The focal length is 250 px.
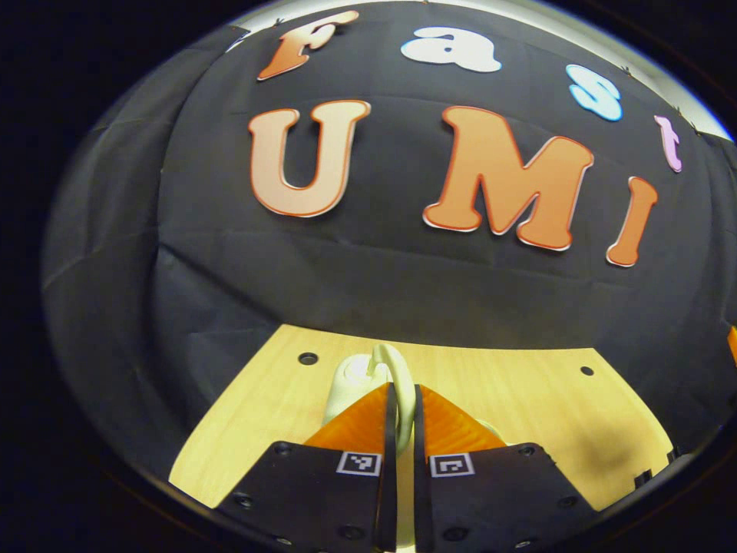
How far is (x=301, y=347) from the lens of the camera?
66.3 cm

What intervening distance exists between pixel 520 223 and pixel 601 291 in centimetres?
37.7

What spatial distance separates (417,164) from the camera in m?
0.462

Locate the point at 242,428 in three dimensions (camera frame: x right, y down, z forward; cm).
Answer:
(-26.7, 33.1, 35.0)

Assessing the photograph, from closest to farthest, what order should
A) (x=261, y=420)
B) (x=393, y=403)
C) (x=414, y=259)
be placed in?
(x=393, y=403), (x=261, y=420), (x=414, y=259)

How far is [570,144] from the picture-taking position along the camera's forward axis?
0.330 metres

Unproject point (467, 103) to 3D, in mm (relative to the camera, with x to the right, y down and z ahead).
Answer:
(189, -424, 366)

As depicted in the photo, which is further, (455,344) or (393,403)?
(455,344)

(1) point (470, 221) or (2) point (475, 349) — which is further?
(2) point (475, 349)

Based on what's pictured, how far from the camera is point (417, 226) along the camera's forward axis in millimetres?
528

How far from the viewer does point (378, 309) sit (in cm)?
66.4

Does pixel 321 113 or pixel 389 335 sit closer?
pixel 321 113

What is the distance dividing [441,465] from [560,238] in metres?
0.613

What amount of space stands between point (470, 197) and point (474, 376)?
1.732ft

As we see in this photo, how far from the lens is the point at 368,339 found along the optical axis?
721mm

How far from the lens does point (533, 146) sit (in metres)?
0.369

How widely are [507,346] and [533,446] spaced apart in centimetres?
71.9

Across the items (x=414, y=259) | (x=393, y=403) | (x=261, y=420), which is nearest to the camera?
(x=393, y=403)

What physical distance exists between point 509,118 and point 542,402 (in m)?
0.809

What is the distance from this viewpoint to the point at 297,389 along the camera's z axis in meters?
0.501

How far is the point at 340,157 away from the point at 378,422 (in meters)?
0.537

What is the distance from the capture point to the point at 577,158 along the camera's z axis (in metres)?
0.341

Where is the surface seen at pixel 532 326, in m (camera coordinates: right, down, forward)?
(0.475, 0.166, 0.590)
